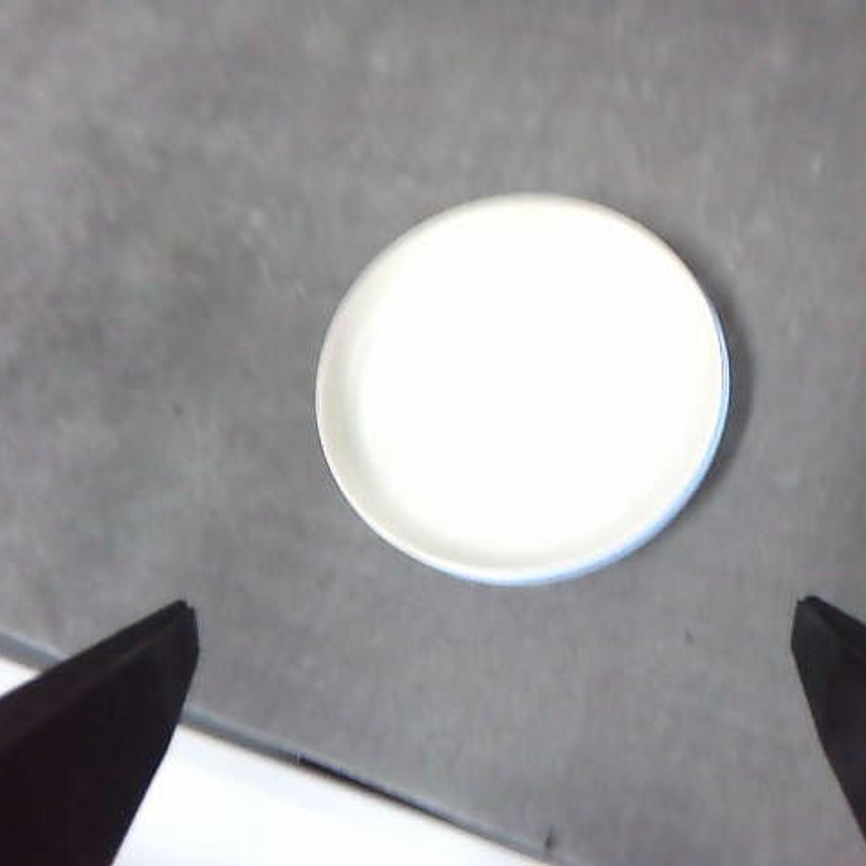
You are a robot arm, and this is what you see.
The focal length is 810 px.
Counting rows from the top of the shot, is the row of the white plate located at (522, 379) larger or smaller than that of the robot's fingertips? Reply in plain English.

The row number is smaller for the white plate located at (522, 379).

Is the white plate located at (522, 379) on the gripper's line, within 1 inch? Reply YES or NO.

NO

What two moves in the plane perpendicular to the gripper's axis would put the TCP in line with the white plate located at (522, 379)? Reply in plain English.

You'd move 0.6 inches right and 2.3 inches down.

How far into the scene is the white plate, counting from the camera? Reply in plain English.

16.8 inches or so.

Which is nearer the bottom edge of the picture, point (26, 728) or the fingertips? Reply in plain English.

Point (26, 728) is nearer the bottom of the picture than the fingertips.

